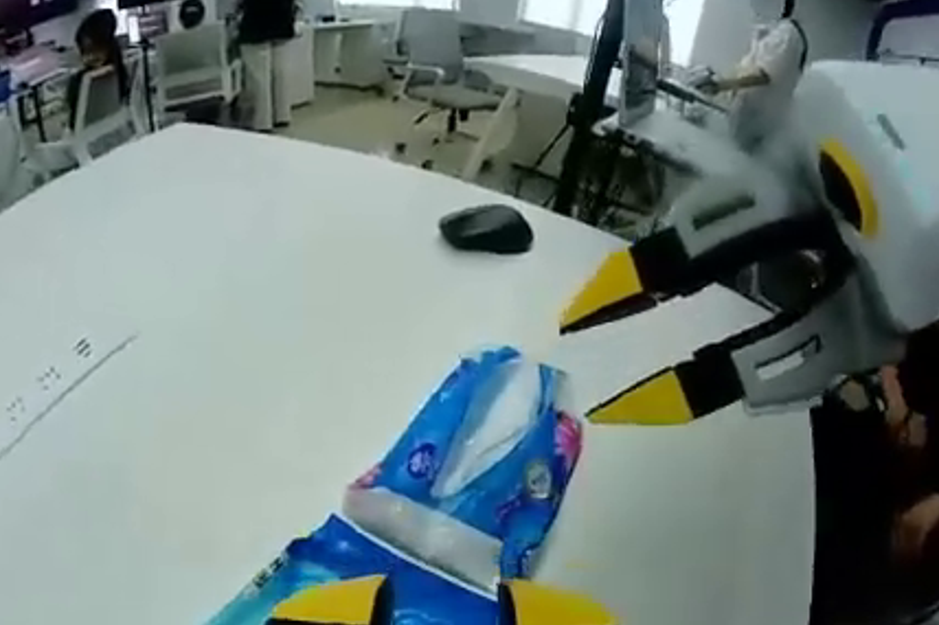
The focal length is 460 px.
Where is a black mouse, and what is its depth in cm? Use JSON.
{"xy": [483, 229], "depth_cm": 46.1}
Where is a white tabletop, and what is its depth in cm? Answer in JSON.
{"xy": [163, 345], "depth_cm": 32.7}
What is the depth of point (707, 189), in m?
0.146
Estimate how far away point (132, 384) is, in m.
0.295
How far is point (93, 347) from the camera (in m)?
0.315
